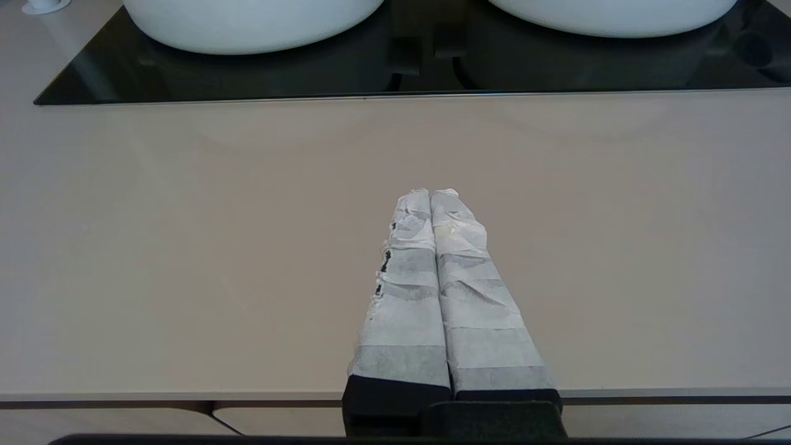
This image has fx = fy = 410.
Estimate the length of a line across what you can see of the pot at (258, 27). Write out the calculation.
Actual span ≈ 22.6 cm
Opposite edges: (138, 27), (351, 27)
Span in the image = 351 - 138 = 213 px
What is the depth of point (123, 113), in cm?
36.8
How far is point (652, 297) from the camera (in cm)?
24.5
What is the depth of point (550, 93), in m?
0.385
